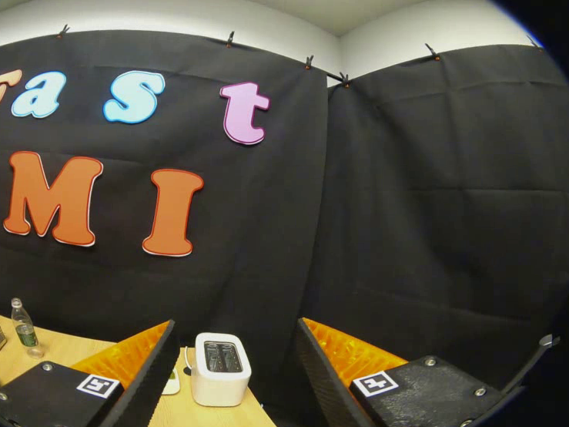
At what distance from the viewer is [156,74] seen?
636 millimetres

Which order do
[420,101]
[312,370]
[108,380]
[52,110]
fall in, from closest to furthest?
[108,380] < [312,370] < [52,110] < [420,101]

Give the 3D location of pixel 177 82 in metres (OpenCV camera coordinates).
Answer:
(-0.342, -0.516, 0.679)

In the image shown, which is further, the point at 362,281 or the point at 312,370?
the point at 362,281

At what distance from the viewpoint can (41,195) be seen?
45.7 centimetres

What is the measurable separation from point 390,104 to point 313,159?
1.366 ft

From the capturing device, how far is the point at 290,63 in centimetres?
95.2

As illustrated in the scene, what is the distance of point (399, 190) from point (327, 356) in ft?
2.408

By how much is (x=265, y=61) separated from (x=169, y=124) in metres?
0.560

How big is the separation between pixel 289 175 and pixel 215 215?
31.9cm

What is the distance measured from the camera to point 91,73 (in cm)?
51.3

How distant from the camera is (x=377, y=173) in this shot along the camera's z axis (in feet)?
2.668

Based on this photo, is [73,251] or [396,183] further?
[396,183]

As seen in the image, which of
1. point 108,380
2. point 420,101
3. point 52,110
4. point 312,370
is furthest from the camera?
point 420,101

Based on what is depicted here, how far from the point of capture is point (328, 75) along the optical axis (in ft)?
3.586

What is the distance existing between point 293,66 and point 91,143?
3.033ft

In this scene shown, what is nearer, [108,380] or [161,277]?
[108,380]

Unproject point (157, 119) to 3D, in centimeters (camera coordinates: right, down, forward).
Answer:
(-38.1, -33.7, 64.3)

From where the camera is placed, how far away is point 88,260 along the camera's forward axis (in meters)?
0.549

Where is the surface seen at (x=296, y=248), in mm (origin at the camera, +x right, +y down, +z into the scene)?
(48, 145, 898)

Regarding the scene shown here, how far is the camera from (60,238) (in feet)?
1.624

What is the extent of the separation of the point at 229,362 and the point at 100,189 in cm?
63.5

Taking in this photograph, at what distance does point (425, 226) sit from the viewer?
2.074 ft
